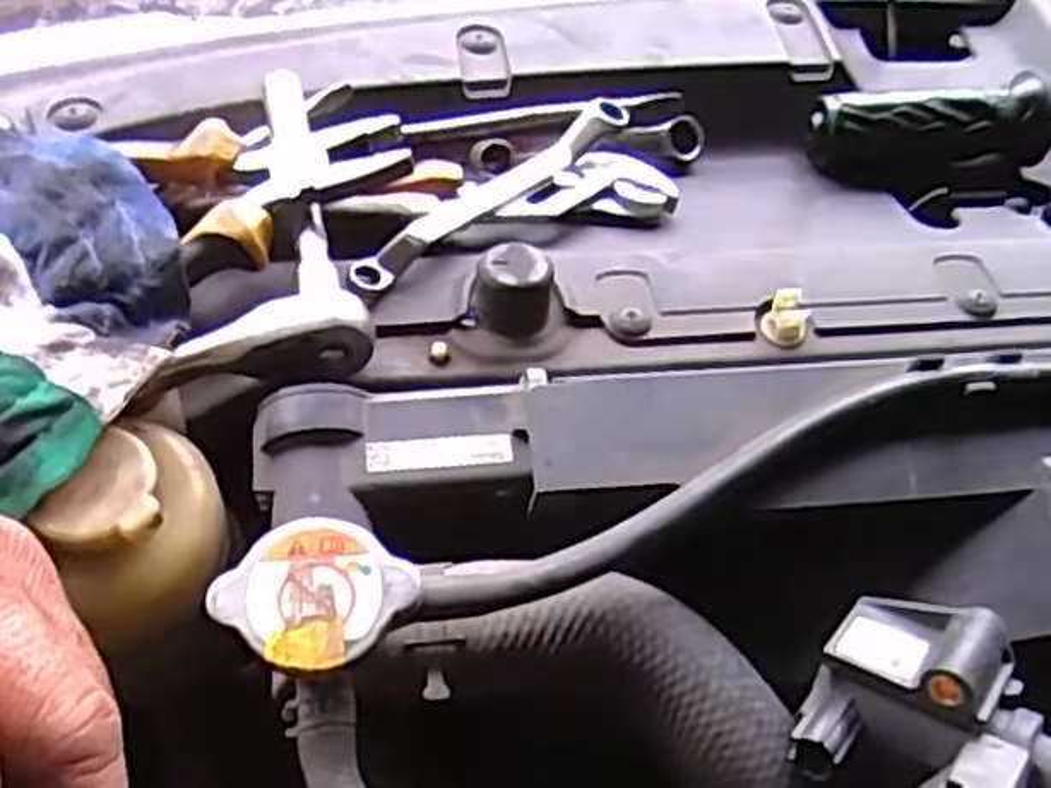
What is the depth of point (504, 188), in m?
0.45
